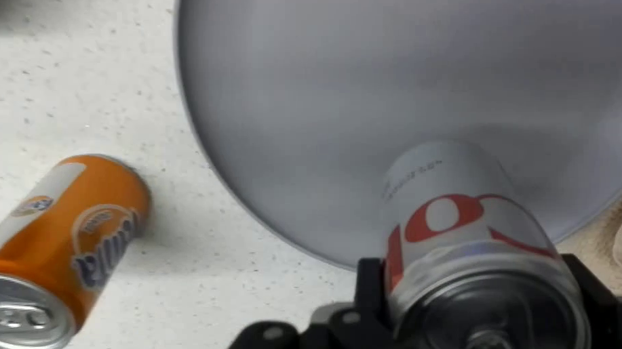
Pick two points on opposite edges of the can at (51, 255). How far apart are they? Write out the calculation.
Real size ≈ 5.7 cm
Edges: (8, 215), (97, 297)
Size in the image = √((97 - 8)² + (297 - 215)²) = 121 px
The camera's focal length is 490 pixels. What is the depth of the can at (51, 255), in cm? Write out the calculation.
Distance from the camera = focal length × real size / size in the image = 490 × 5.7 / 121 = 23.1 cm
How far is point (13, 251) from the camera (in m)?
0.219
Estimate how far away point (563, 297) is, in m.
0.134
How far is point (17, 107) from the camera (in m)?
0.271
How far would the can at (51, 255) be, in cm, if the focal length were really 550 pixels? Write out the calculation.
Distance from the camera = focal length × real size / size in the image = 550 × 5.7 / 121 = 25.9 cm
